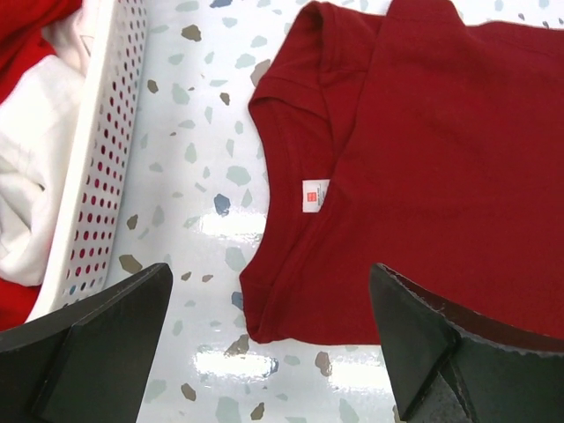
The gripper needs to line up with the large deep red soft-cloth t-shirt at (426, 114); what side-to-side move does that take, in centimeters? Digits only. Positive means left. -11.6
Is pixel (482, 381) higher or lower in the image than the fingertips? lower
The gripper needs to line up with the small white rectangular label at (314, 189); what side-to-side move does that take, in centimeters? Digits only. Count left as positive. -2.9
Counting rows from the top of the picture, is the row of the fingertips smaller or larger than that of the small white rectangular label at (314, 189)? larger
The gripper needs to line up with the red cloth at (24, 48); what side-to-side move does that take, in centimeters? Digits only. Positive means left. +14.8
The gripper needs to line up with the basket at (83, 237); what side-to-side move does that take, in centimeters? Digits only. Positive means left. +11.9
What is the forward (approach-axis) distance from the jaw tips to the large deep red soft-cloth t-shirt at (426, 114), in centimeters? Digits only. 15.1
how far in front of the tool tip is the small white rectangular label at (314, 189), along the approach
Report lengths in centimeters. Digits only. 11.0
